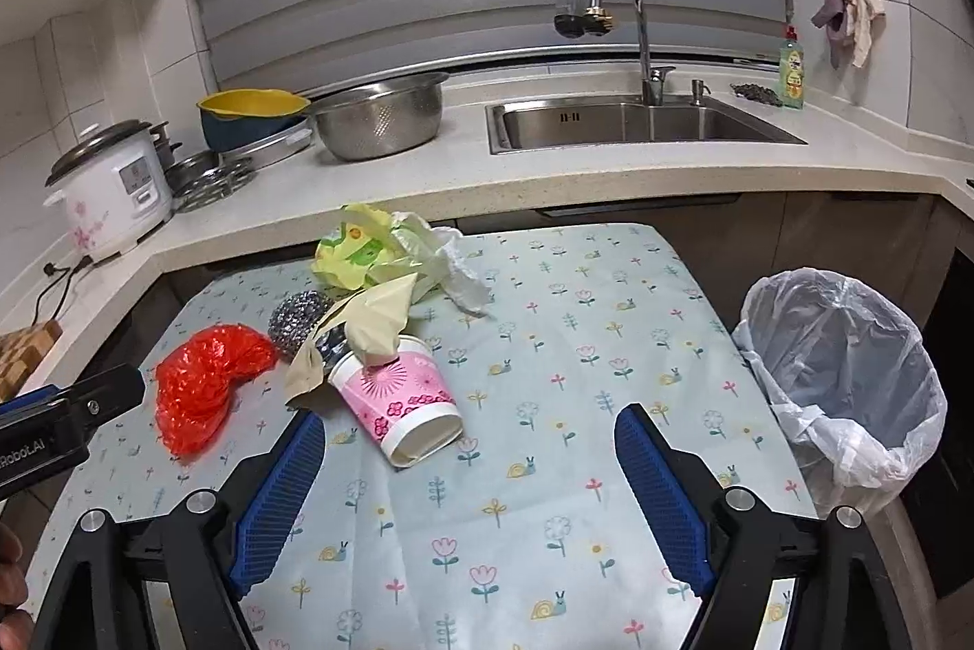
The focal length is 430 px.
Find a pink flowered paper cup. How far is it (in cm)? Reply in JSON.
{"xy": [404, 405], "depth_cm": 27.1}
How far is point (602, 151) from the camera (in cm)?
55.2
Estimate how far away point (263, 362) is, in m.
0.387
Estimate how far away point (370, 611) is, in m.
0.195
